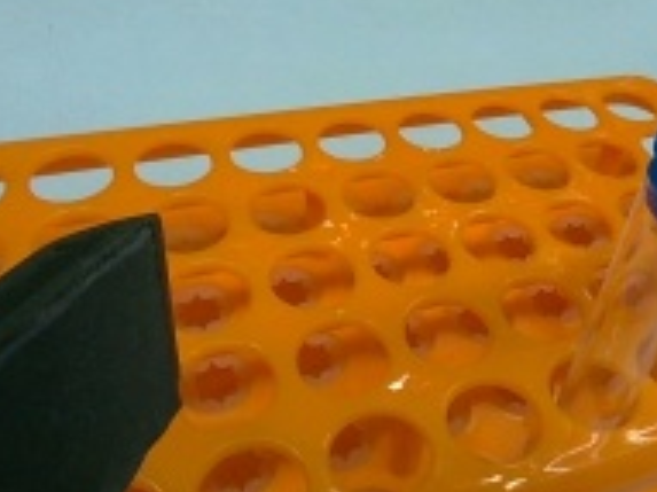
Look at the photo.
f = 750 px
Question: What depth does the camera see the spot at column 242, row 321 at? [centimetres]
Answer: 15.7 cm.

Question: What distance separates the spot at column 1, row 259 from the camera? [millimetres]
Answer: 172 mm.

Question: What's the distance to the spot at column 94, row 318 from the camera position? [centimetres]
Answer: 7.5 cm.

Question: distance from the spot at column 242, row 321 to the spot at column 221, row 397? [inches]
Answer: 0.6 in.

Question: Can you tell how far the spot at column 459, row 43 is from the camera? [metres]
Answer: 0.332 m.

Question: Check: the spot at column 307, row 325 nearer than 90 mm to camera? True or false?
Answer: False.

